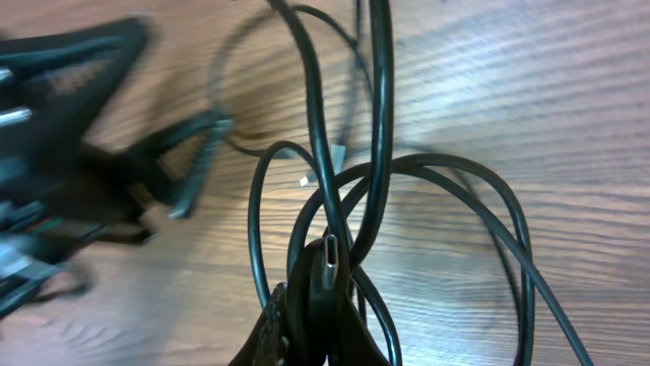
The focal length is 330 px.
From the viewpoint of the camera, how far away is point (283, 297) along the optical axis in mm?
81

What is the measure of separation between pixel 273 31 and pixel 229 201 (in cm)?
15.8

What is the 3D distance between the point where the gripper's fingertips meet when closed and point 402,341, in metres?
0.21

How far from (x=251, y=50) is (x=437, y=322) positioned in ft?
0.90

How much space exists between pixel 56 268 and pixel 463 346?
0.27 m

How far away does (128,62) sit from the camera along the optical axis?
0.14 m

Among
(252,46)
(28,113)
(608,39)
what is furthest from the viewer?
(252,46)

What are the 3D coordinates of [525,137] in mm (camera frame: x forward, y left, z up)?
(223, -139, 30)

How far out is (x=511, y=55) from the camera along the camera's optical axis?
220 mm

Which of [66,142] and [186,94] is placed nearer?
[66,142]

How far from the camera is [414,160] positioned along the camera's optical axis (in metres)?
0.24

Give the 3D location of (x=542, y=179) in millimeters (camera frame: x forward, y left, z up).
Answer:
(222, -150, 1)

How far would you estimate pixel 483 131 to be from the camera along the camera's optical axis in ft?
0.76

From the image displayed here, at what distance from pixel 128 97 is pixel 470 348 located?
394mm

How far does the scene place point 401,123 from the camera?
0.821 ft

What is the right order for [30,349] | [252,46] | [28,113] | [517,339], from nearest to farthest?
[28,113], [517,339], [252,46], [30,349]

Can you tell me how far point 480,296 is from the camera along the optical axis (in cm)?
24.5

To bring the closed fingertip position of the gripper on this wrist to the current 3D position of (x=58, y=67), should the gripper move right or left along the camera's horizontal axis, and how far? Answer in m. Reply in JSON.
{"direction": "left", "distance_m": 0.114}

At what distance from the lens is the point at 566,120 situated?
0.21m

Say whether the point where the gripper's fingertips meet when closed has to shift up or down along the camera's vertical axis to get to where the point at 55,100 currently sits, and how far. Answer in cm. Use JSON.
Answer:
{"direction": "up", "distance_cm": 6.6}

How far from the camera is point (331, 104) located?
267mm

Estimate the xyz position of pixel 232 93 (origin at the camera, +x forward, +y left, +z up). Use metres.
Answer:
(0.298, 0.081, 0.080)

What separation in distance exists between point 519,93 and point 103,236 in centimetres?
27.1

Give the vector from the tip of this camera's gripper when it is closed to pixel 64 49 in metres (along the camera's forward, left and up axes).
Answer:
(0.042, 0.108, 0.090)

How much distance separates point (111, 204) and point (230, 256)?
15.6cm

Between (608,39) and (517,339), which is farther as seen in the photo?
(517,339)

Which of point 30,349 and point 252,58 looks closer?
point 252,58
